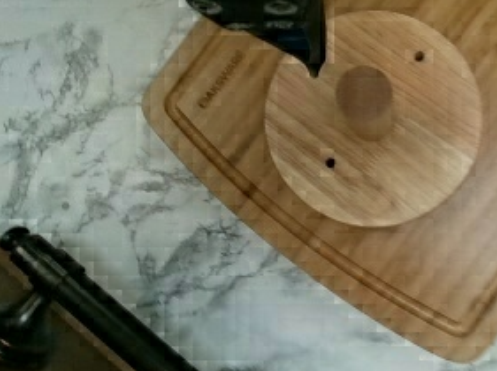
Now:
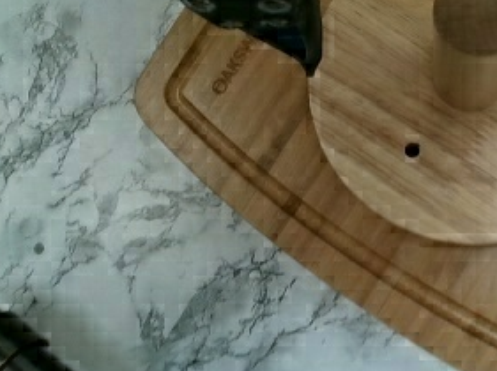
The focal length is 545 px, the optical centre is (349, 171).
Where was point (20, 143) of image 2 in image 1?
[52, 127]
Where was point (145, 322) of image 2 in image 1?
[143, 263]
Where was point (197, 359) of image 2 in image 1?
[178, 290]
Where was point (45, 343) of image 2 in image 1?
[84, 270]
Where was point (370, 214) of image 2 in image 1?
[301, 201]
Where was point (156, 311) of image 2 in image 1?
[150, 256]
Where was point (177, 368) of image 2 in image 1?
[164, 295]
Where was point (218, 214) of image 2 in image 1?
[197, 191]
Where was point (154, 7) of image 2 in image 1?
[159, 34]
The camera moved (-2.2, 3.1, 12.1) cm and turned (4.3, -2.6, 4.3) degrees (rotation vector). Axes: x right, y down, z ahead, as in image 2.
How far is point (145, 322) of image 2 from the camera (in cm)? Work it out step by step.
In image 1: (143, 263)
Lens distortion: small
With the camera's turn undone = (143, 263) rotated by (-4.3, 2.6, -4.3) degrees = (177, 318)
Disparity in x = 177 - 145 = 32 px
Pixels from centre = 177 - 349 = -172 px
Depth = (focal length * move right - pixels from centre * move ahead) / disparity = (545 * (-2.2) - (-172) * 12.1) / 32 = (-1199 - (-2081.2)) / 32 = 882.2 / 32 = 27.6 cm
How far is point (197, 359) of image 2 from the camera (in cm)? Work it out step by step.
In image 1: (178, 290)
Lens distortion: small
With the camera's turn undone = (178, 290) rotated by (-4.3, 2.6, -4.3) degrees = (213, 344)
Disparity in x = 213 - 197 = 16 px
Pixels from centre = 213 - 349 = -136 px
Depth = (focal length * move right - pixels from centre * move ahead) / disparity = (545 * (-2.2) - (-136) * 12.1) / 16 = (-1199 - (-1645.6)) / 16 = 446.6 / 16 = 27.9 cm
